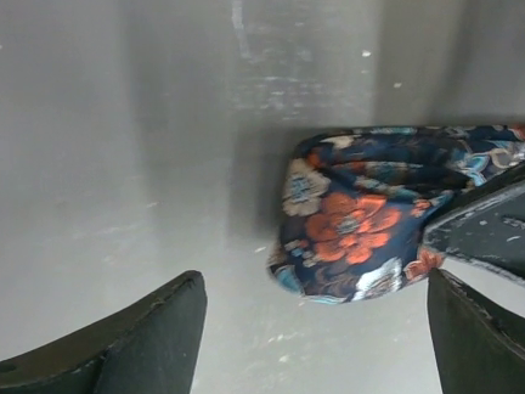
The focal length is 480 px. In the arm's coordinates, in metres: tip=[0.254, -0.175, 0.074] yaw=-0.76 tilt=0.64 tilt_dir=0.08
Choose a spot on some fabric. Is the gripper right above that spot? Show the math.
Fabric: pixel (362, 191)
Spot straight below the gripper: (251, 213)
Gap right in the picture ≈ 0.032 m
Gap up in the picture ≈ 0.016 m
Picture right, in the arm's axes = (cos(yaw), sin(yaw)) = (cos(-0.76), sin(-0.76)) = (0.725, -0.689)
Picture up, in the arm's axes = (-sin(yaw), cos(yaw)) = (0.689, 0.725)
Move = gap right * picture right + gap up * picture up = 0.032 * (0.725, -0.689) + 0.016 * (0.689, 0.725) = (0.034, -0.010) m
Target = tip + move = (0.254, -0.175) + (0.034, -0.010) = (0.288, -0.185) m
Length of the move = sqrt(0.034^2 + (-0.010)^2) = 0.035 m
Lined up (within 0.02 m)? 0.035 >= 0.02, so no
